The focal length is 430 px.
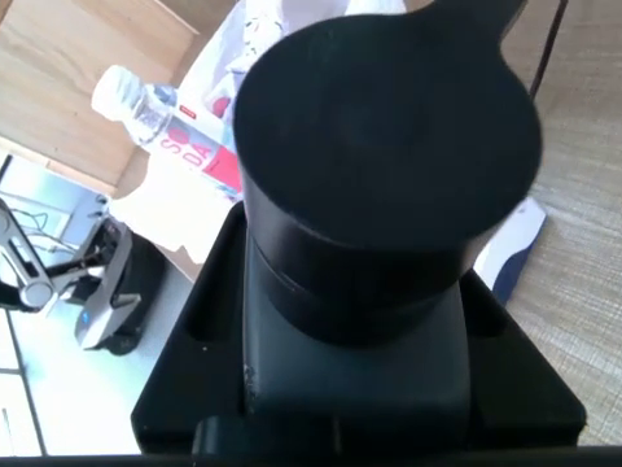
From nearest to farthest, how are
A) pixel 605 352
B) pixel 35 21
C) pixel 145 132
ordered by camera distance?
pixel 605 352 → pixel 145 132 → pixel 35 21

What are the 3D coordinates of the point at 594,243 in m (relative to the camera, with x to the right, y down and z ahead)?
(0.166, 0.006, 0.256)

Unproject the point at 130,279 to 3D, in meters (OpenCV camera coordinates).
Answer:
(-0.755, 0.192, 1.720)

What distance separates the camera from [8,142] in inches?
23.89

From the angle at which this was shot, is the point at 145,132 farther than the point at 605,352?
Yes

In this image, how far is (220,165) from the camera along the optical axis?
37.4cm

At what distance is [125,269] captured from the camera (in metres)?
1.693

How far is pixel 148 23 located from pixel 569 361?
2.327 feet

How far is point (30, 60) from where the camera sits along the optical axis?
0.589m

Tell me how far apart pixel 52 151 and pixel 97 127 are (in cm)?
7.9

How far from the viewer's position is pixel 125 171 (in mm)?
728

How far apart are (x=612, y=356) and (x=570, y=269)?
0.051 m

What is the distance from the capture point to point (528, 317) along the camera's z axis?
0.266 metres

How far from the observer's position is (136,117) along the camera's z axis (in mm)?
319

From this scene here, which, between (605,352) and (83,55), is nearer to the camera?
(605,352)

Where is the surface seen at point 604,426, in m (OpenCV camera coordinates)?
(0.152, 0.100, 0.227)

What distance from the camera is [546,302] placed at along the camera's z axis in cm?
26.1

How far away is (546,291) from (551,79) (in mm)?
150

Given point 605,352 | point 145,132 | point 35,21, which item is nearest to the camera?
point 605,352

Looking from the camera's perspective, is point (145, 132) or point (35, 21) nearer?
point (145, 132)

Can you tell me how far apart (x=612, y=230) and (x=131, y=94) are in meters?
0.332

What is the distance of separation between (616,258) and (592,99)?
107mm

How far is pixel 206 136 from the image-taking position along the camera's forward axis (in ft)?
1.167
